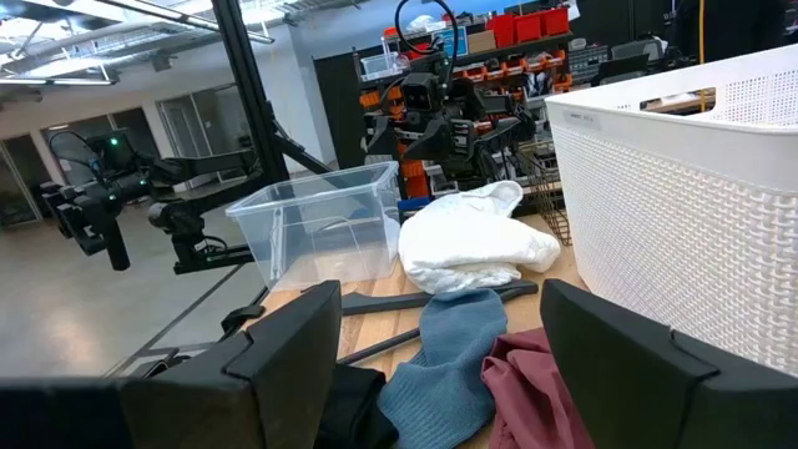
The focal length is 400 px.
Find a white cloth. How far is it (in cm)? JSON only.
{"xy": [464, 243], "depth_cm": 52.0}
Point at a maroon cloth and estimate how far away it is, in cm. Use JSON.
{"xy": [539, 419], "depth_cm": 25.8}
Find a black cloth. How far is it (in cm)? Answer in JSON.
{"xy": [355, 425], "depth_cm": 31.0}
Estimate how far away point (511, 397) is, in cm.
27.7
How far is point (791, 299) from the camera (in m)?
0.160
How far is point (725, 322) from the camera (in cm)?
20.8
